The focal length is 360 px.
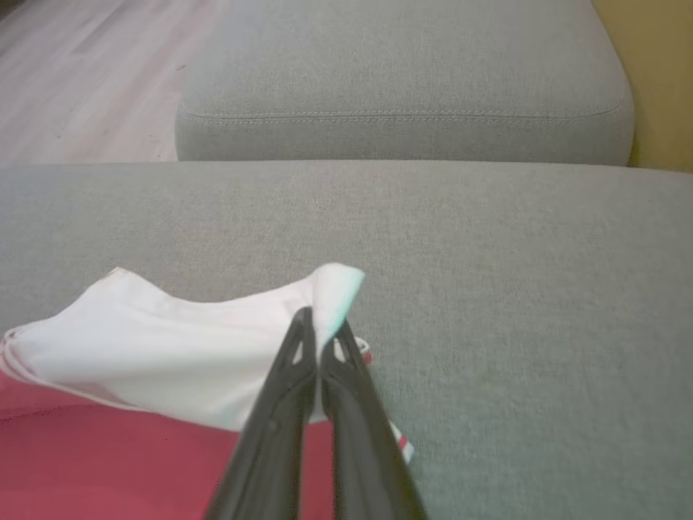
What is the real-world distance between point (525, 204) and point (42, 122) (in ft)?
4.799

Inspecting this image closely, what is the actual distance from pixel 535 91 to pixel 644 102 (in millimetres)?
143

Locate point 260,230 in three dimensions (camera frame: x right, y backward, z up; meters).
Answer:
(-0.064, -0.261, 0.022)

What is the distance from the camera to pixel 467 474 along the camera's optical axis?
0.540 feet

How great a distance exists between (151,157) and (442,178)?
3.014 ft

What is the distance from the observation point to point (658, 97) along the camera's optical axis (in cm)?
41.8

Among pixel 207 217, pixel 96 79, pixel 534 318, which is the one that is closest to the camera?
pixel 534 318

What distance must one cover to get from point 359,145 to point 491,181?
0.185 meters

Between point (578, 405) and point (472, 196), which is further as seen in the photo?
point (472, 196)

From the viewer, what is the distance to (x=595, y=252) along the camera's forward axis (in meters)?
0.242

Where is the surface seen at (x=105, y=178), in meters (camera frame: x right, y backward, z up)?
(-0.227, -0.320, 0.078)

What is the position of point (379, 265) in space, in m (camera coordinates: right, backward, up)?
(0.021, -0.237, -0.004)

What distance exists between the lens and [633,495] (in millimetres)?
159

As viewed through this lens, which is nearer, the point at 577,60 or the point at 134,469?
the point at 134,469

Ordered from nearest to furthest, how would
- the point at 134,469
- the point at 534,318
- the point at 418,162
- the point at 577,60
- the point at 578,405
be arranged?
the point at 134,469 → the point at 578,405 → the point at 534,318 → the point at 418,162 → the point at 577,60

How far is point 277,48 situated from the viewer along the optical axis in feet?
1.530

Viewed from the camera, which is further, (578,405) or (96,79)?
(96,79)

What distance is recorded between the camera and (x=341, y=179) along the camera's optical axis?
29.8 centimetres

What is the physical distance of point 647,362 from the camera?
19.6 centimetres

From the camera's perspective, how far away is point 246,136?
0.448 meters

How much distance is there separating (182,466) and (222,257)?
135mm

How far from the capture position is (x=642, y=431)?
0.175 metres

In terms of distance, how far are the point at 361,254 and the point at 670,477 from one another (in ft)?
0.633
